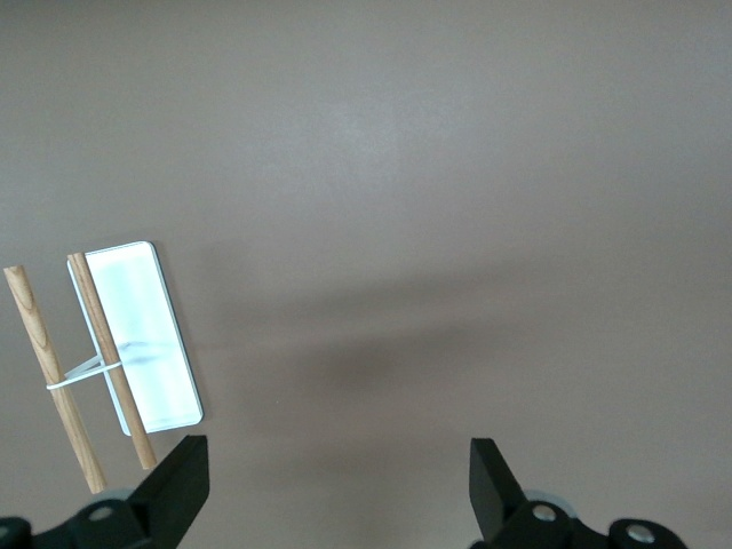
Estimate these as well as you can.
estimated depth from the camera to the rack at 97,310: 0.441m
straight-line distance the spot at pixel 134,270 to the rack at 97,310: 0.103m
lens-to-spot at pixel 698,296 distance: 0.532m
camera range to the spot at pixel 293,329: 0.549m
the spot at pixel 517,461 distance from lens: 0.577m
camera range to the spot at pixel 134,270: 0.535m
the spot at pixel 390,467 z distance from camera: 0.582m
